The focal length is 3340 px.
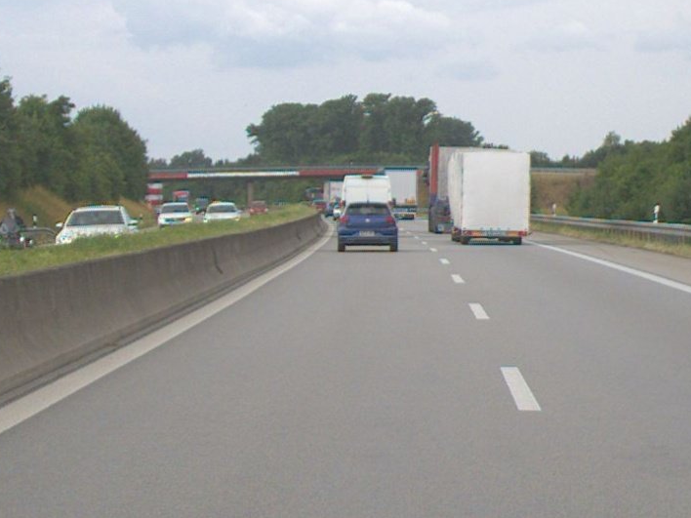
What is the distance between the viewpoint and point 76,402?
23957 millimetres

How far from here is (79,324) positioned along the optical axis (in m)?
30.3

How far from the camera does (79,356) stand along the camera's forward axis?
28.7 metres

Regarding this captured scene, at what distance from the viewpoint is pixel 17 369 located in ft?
82.6

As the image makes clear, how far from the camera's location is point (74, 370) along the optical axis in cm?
2816
